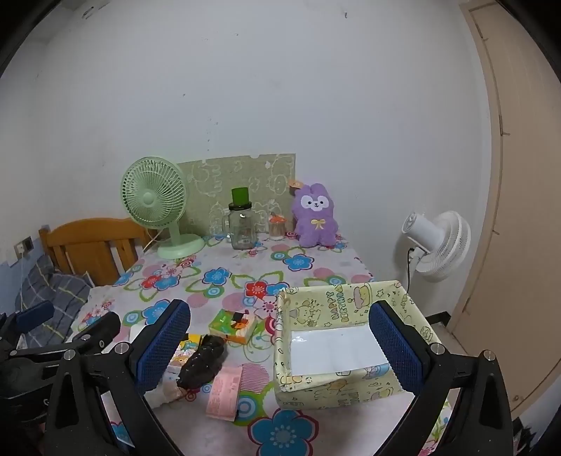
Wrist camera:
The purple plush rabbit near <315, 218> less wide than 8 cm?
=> no
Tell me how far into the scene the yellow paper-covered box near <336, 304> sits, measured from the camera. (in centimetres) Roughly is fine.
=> Its depth is about 32 cm.
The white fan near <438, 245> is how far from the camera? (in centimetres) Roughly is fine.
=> Around 64 cm.
